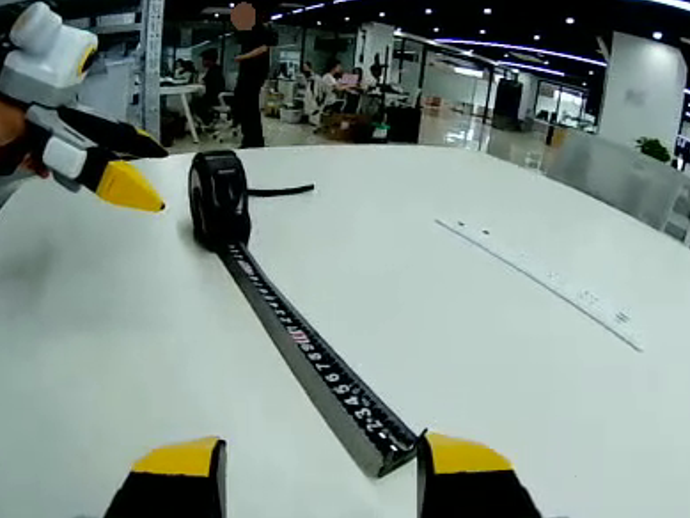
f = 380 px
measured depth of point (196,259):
31.7 cm.
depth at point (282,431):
17.6 cm.
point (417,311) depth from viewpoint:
28.7 cm.
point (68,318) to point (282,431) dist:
18.3 cm.
